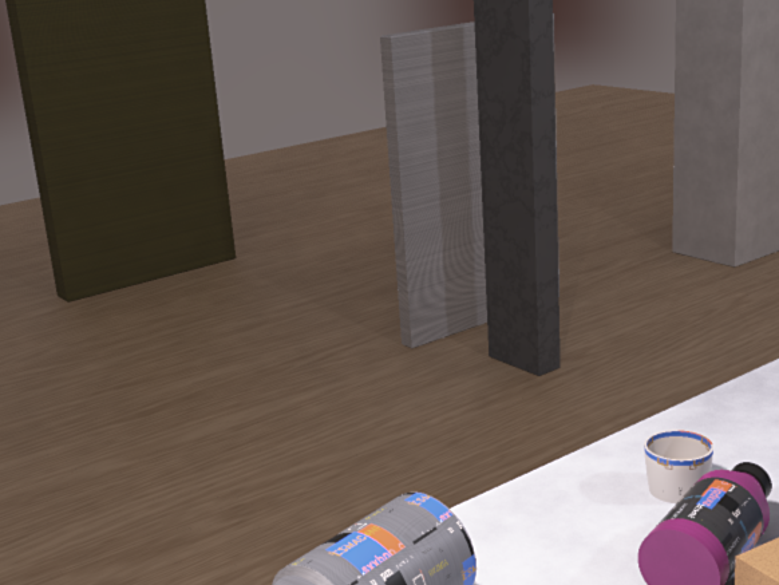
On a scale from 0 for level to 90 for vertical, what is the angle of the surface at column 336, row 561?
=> 9 deg
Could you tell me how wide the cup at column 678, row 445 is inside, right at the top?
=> 0.05 metres
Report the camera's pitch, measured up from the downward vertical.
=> 71 deg
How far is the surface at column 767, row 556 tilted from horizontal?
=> 0 deg
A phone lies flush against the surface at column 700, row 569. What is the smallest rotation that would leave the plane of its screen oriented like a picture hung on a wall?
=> 0 deg
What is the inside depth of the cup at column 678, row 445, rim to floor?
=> 0.03 metres
